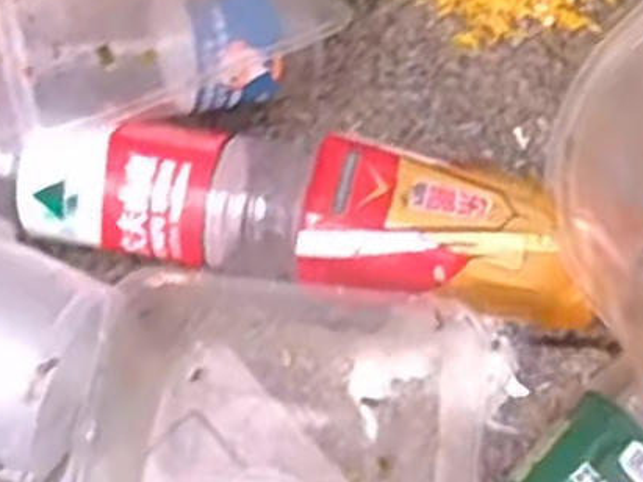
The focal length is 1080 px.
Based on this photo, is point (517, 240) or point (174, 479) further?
point (174, 479)

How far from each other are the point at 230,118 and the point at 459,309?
0.17 metres

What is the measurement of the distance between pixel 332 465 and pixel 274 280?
97 mm

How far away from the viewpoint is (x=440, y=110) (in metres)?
0.55

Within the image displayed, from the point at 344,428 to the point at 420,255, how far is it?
0.339 ft

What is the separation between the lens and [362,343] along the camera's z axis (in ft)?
1.75

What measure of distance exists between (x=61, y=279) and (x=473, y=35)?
0.24m

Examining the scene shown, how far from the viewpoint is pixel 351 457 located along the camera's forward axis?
20.60 inches

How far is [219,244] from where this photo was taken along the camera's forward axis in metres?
0.50

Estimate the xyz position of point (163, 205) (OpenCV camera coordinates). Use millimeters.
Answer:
(-70, -16, 503)

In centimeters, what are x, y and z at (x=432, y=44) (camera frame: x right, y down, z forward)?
(5.9, -10.3, 56.2)

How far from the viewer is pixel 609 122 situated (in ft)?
1.10

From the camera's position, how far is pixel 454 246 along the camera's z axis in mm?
473

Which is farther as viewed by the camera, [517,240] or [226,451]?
[226,451]

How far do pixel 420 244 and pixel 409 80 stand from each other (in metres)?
0.12

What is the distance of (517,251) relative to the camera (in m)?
0.47

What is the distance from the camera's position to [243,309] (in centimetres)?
50.7

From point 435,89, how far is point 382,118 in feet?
0.10

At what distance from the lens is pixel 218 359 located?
54.2 cm

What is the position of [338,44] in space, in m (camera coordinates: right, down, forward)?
(0.010, -0.103, 0.567)
